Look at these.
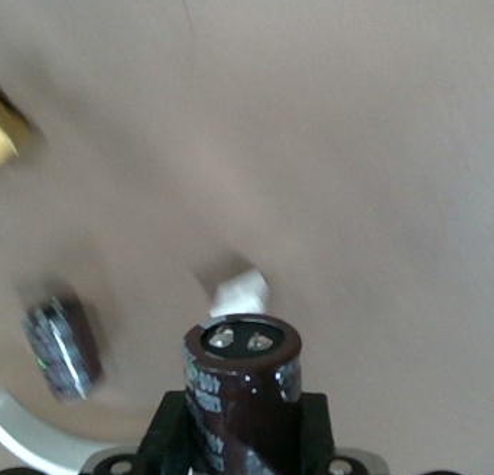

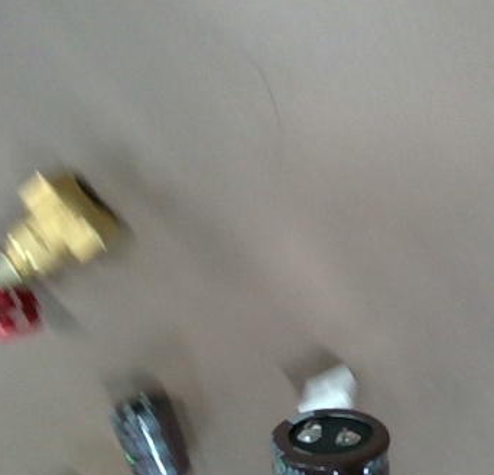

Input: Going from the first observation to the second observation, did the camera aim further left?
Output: yes
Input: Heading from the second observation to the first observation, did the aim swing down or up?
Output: down
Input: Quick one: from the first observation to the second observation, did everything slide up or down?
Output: down
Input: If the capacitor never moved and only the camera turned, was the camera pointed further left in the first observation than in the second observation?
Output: no
